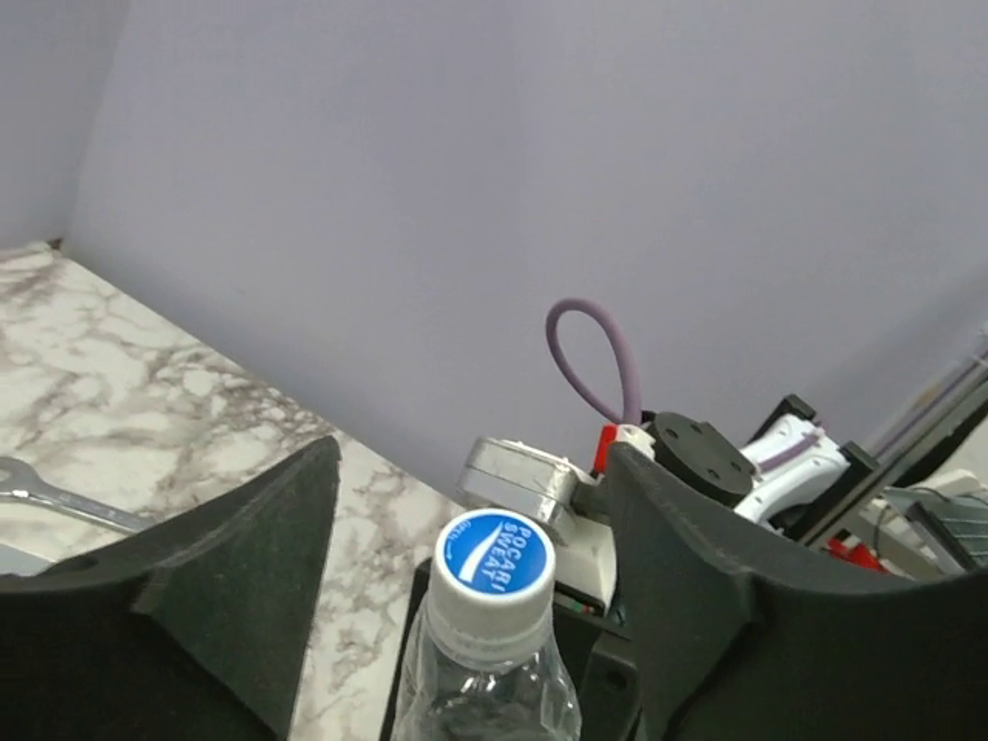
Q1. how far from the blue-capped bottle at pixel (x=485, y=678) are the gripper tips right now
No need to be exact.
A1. 6 cm in a straight line.

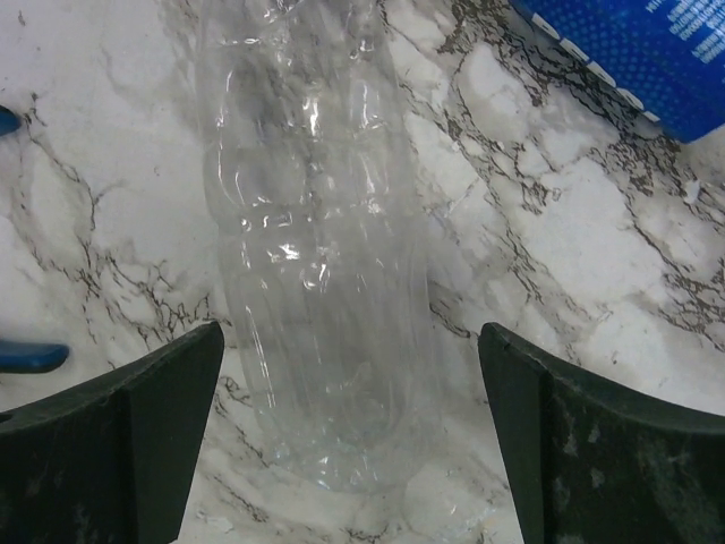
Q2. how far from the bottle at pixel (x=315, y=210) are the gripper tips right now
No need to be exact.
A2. 6 cm in a straight line.

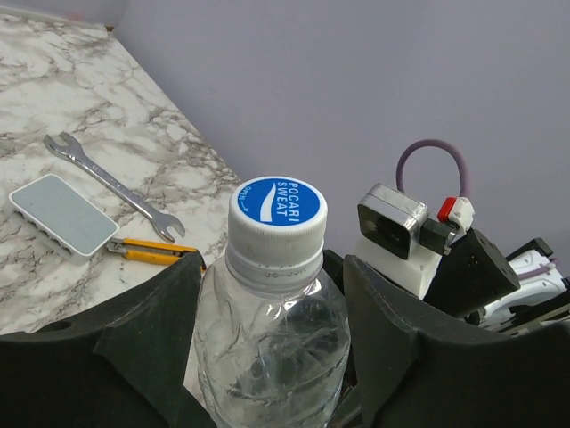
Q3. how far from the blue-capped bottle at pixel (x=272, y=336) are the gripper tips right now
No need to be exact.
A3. 3 cm in a straight line.

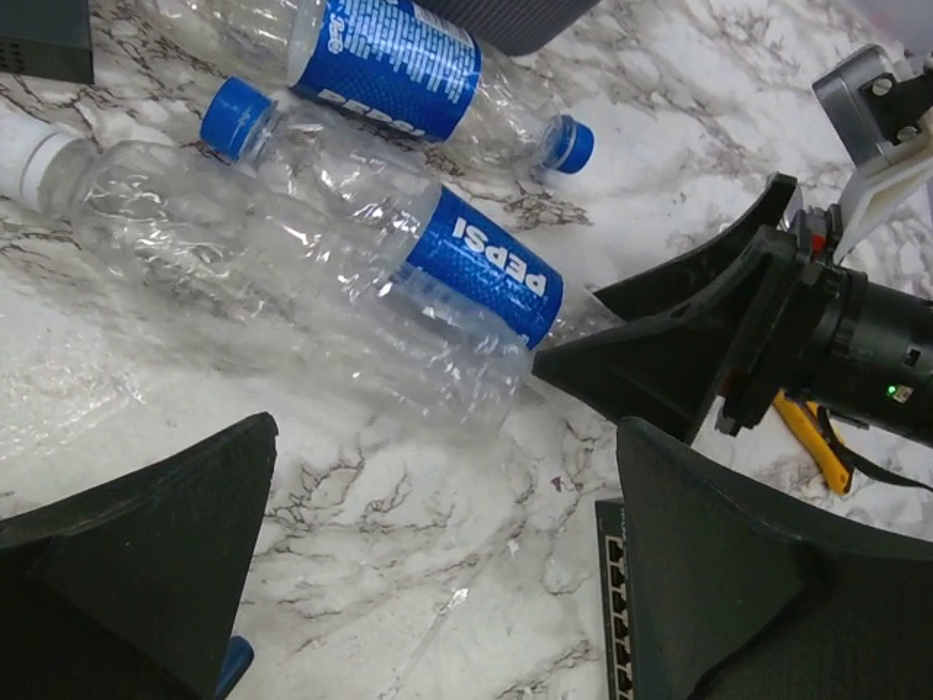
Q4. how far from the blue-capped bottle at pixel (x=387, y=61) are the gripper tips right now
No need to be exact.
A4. 18 cm in a straight line.

